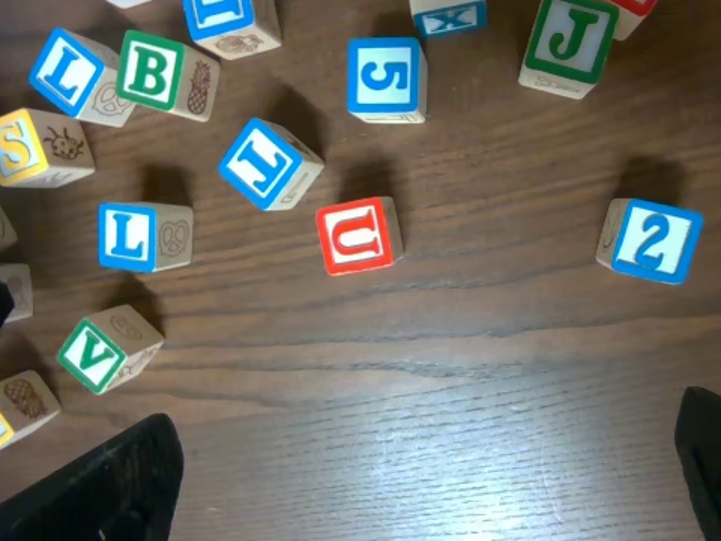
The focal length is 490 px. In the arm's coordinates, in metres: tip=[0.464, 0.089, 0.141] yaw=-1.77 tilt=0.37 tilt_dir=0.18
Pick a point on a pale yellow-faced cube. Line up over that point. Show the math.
Pale yellow-faced cube: pixel (33, 140)
Spot straight below the gripper: (458, 315)
Gap right in the image: about -0.198 m
Gap up in the image: about 0.082 m
Image right, in the arm's axes = (cos(yaw), sin(yaw)) = (cos(-1.77), sin(-1.77)) = (-0.198, -0.980)
Image up, in the arm's axes = (-sin(yaw), cos(yaw)) = (0.980, -0.198)
Move = gap right * image right + gap up * image up = -0.198 * (-0.198, -0.980) + 0.082 * (0.980, -0.198) = (0.120, 0.178) m
Target = tip + move = (0.464, 0.089) + (0.120, 0.178) = (0.584, 0.267) m
Length of the move = sqrt(0.120^2 + 0.178^2) = 0.215 m
Already lined up (within 0.02 m)? 0.215 >= 0.02, so no
